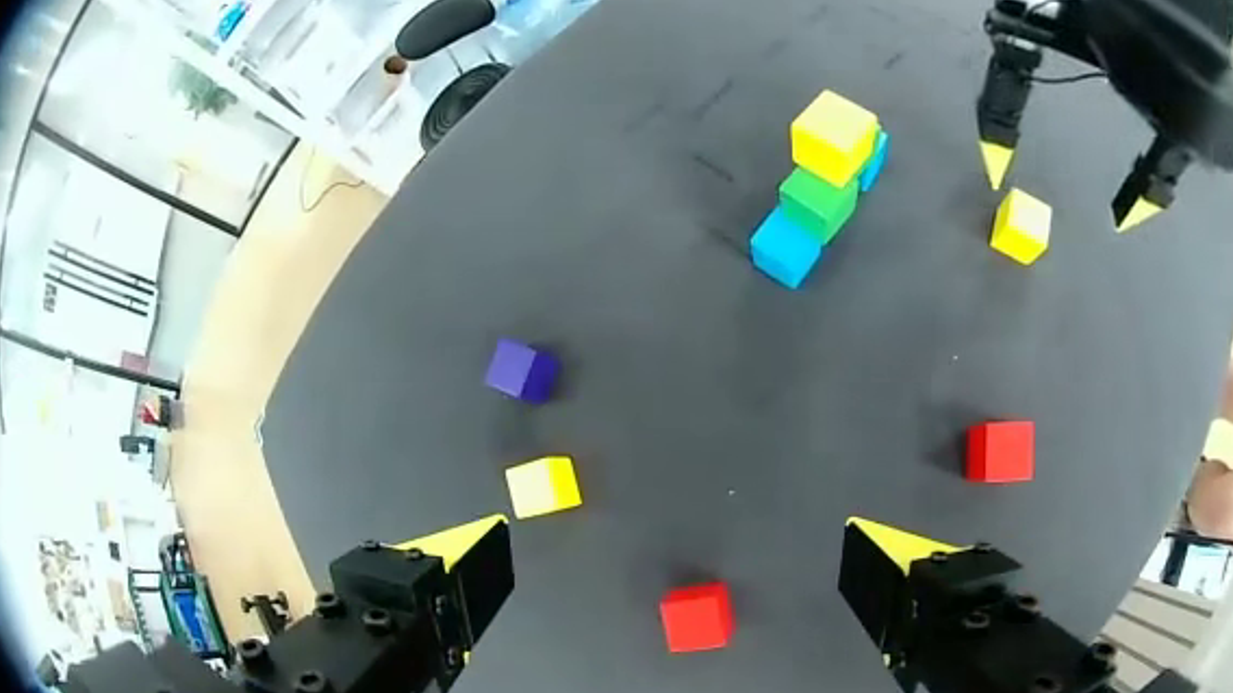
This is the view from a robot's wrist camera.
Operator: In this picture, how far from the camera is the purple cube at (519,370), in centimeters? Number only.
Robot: 26.3
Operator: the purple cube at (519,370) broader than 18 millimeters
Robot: Yes
